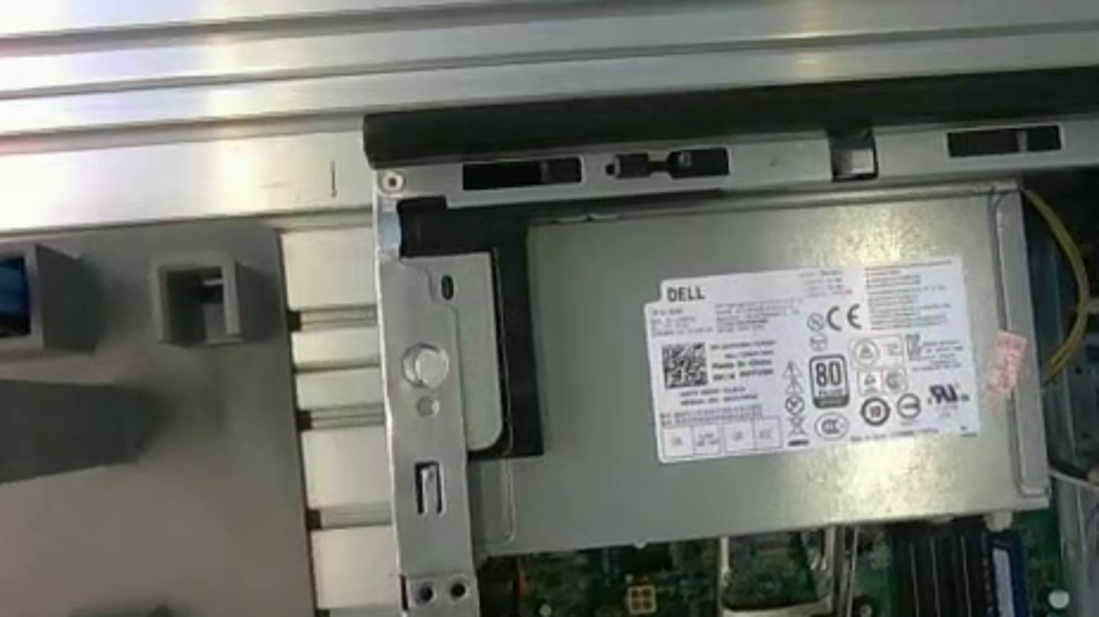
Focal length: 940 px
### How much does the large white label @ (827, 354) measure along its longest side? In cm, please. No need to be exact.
8 cm

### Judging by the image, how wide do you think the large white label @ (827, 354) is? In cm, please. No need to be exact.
4 cm

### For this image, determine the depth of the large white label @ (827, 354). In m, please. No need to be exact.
0.22 m

